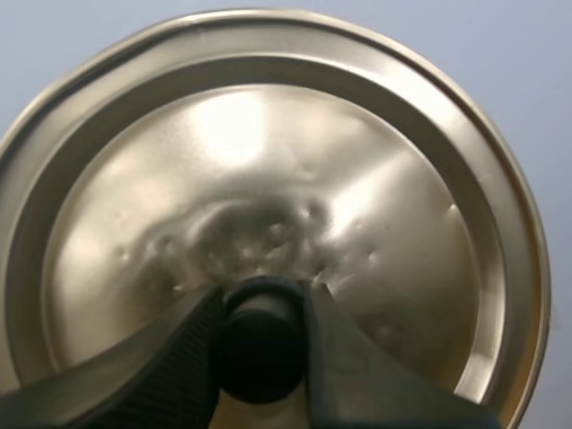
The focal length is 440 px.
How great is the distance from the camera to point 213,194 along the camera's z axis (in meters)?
0.130

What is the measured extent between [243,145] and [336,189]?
0.030 metres

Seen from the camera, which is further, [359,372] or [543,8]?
[543,8]

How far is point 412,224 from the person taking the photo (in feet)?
0.427

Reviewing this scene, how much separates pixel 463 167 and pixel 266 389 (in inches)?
3.32

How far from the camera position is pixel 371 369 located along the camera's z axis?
7.6 centimetres

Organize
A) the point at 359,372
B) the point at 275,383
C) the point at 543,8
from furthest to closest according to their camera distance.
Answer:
1. the point at 543,8
2. the point at 275,383
3. the point at 359,372

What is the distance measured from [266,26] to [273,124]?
0.028 metres

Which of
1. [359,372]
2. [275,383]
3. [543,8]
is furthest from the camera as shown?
[543,8]

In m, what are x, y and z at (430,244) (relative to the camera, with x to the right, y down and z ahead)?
(0.044, 0.009, 0.132)

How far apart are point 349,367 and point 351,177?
64 millimetres

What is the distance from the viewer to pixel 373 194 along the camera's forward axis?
12.8 cm

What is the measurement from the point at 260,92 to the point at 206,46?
0.020m

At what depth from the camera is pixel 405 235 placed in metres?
0.131

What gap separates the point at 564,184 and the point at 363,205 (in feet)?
0.711

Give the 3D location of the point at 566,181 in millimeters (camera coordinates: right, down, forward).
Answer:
(184, -21, 274)

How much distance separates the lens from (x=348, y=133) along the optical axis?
0.128m

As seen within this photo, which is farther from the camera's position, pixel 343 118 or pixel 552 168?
pixel 552 168

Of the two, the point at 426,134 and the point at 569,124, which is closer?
the point at 426,134

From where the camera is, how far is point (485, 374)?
5.87 inches

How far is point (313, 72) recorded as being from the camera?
4.97 inches

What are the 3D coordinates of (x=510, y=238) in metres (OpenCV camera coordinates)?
(0.068, 0.007, 0.129)

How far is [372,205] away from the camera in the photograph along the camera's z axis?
0.423 feet
